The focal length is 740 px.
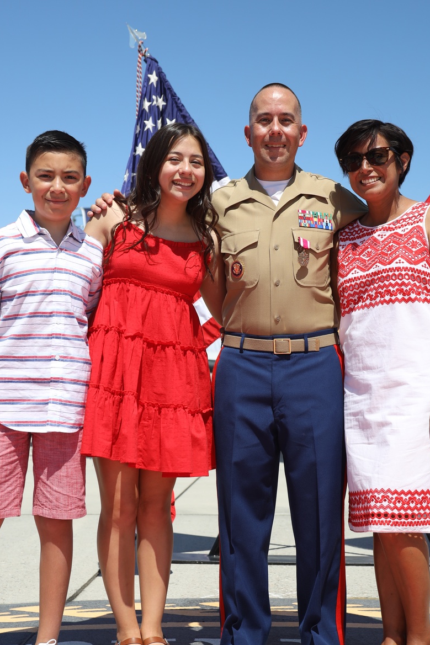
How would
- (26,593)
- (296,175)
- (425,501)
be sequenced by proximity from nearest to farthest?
(425,501) → (296,175) → (26,593)

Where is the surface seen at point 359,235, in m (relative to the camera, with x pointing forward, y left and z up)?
(2.97, -0.57, 0.34)

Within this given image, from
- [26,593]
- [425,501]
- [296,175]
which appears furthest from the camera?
[26,593]

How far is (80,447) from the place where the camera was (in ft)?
8.97

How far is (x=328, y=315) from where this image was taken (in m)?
2.97

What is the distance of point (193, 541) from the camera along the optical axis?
230 inches

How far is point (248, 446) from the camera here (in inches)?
113

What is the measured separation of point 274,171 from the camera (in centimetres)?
309

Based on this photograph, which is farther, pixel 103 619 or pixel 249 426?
pixel 103 619

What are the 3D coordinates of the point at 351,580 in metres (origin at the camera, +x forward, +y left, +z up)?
(4.59, -0.85, -1.62)

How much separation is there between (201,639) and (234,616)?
49 cm

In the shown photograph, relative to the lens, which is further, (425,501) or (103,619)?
(103,619)

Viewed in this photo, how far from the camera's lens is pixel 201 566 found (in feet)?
16.2

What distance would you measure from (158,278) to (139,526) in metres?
0.98

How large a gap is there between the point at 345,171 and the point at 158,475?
1.42 metres

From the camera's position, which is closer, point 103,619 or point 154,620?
point 154,620

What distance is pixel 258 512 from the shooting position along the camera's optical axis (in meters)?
2.92

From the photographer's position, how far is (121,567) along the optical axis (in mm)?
2796

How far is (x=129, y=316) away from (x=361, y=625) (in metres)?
1.92

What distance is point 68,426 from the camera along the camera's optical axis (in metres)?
2.68

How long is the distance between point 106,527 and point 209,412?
23.8 inches

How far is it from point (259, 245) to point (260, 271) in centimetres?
11

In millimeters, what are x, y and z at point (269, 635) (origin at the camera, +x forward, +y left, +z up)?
(3319, -249, -1425)
